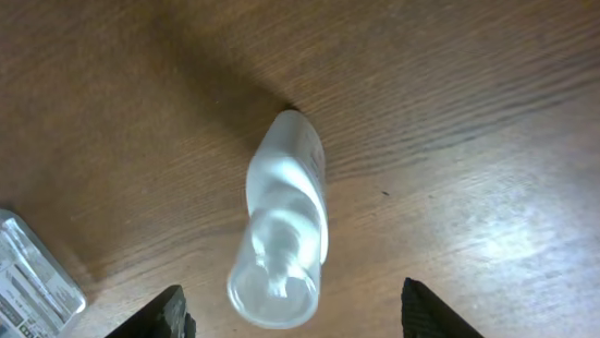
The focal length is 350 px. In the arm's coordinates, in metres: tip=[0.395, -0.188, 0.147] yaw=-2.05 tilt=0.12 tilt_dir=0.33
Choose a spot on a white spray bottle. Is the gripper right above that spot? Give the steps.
White spray bottle: at (283, 220)
Where the gripper would land: (285, 262)
Gap right in the image ≈ -0.003 m
Gap up in the image ≈ 0.005 m
Image right, in the arm's axes = (cos(yaw), sin(yaw)) = (cos(-2.05), sin(-2.05)) = (-0.461, -0.887)
Image up, in the arm's axes = (-sin(yaw), cos(yaw)) = (0.887, -0.461)
Move = gap right · image right + gap up · image up = -0.003 · (-0.461, -0.887) + 0.005 · (0.887, -0.461) = (0.006, 0.000) m
Target = tip + move = (0.395, -0.188) + (0.006, 0.000) = (0.401, -0.188) m
Length of the move = √(0.006² + 0.000²) = 0.006 m
Lined up (within 0.02 m)? 0.006 < 0.02, so yes
